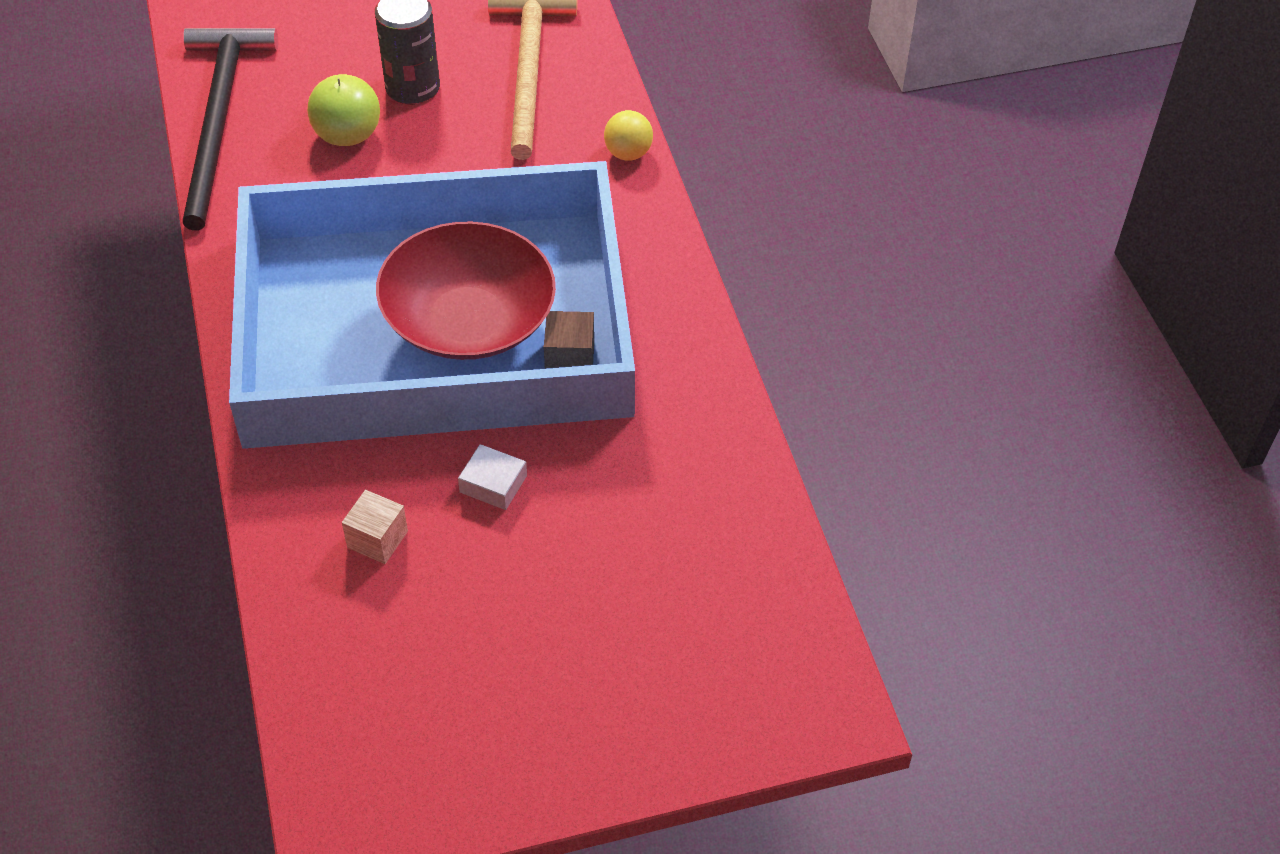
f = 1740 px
Please report how much more distance separates the camera from the hammer at pixel (528, 62) than from the block at pixel (492, 477). Answer: 0.37 meters
Please report how much more distance separates the camera from the surface at (1082, 759) than from the surface at (617, 727). Answer: 0.80 meters
Please report how much more distance separates the camera from the surface at (797, 246) than from the surface at (534, 261). Answer: 1.11 meters
Please report how much more distance separates the camera from the surface at (862, 453) than from the bowl at pixel (465, 290). Answer: 0.83 meters
Do you think the ball at pixel (628, 135) or the surface at (200, 393) is closer to the camera? Answer: the ball at pixel (628, 135)
Where along the depth axis is the surface at (522, 78), counting from the camera? Answer: 2.07 meters
need distance the bowl at pixel (465, 290) to the hammer at pixel (528, 62) Answer: 0.37 meters
